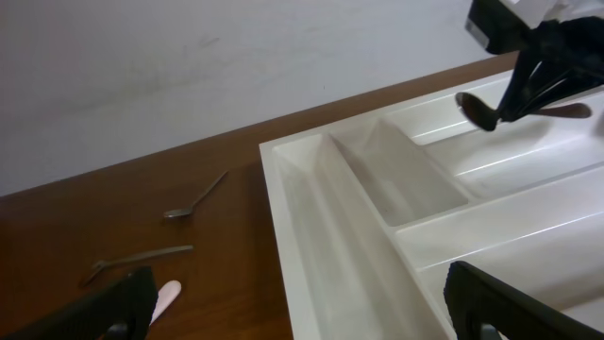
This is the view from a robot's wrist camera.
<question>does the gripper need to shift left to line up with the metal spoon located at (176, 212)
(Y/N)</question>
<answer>Y</answer>
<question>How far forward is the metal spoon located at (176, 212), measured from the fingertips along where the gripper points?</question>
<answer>0.283 metres</answer>
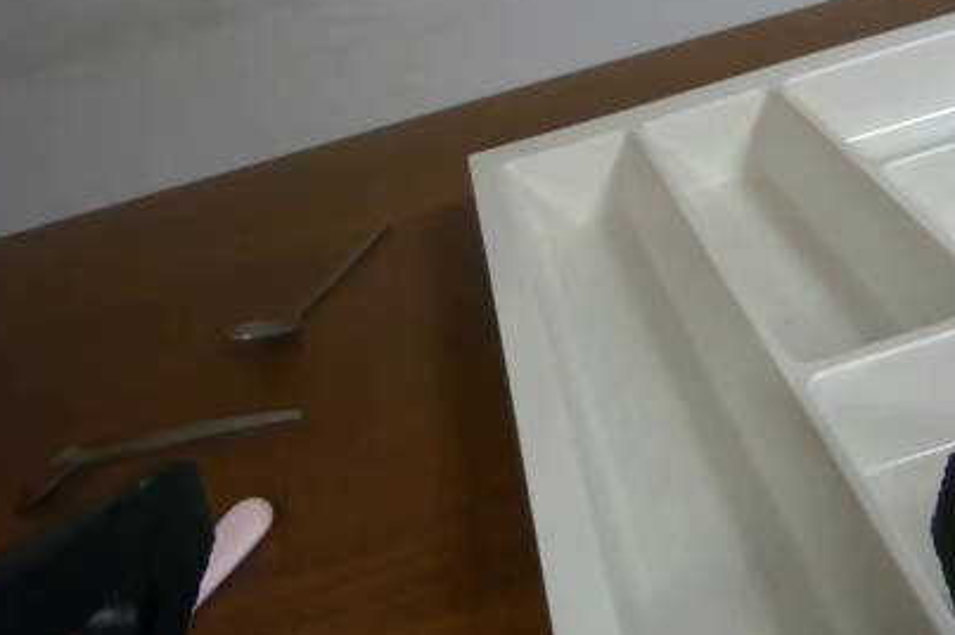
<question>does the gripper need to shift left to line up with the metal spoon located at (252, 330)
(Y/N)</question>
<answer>Y</answer>
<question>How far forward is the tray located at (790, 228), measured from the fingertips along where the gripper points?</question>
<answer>0.287 metres</answer>
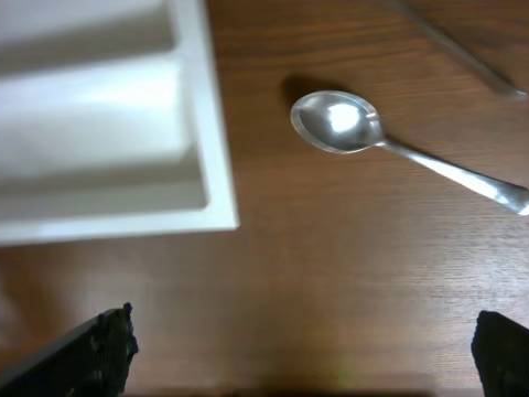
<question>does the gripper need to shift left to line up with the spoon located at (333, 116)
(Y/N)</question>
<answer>N</answer>
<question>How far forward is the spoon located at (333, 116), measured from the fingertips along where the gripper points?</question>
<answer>0.185 metres</answer>
